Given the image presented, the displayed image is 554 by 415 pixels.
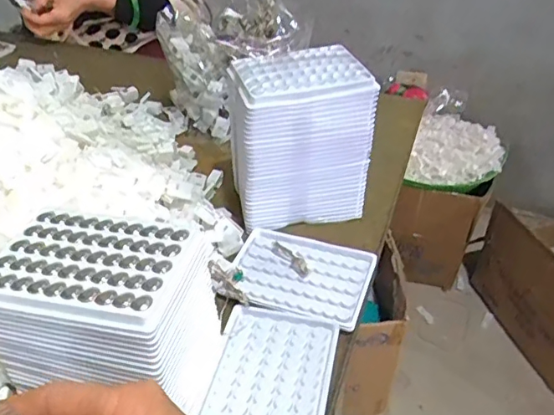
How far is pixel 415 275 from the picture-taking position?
1.392 meters

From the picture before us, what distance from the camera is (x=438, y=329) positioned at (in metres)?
1.348

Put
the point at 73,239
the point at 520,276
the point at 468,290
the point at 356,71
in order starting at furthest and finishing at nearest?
the point at 468,290 → the point at 520,276 → the point at 356,71 → the point at 73,239

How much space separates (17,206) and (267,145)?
0.231 metres

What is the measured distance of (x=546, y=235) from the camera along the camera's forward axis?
1.308m

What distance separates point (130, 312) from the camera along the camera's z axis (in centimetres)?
31.3

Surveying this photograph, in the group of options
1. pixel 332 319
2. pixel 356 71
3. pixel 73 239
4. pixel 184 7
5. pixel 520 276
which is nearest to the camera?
pixel 73 239

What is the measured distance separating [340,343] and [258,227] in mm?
159

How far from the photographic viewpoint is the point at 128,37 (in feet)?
3.670

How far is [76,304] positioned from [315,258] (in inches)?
9.97

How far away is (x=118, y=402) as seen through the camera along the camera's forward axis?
0.801 feet

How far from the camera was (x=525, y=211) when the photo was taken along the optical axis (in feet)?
5.154

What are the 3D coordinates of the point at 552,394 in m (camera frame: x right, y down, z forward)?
(0.617, 0.418, 1.178)

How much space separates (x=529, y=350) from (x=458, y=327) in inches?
7.08

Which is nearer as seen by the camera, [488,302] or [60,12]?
[60,12]

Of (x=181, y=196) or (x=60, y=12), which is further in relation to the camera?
(x=60, y=12)

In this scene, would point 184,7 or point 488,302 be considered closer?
point 184,7

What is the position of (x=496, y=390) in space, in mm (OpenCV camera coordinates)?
(504, 420, 1209)

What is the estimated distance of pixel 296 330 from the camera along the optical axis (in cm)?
45.0

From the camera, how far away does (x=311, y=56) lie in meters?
0.533

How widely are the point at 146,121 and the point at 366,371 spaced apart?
0.660m

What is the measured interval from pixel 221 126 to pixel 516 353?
0.989m

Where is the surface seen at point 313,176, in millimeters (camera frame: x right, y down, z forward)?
(37, -32, 537)
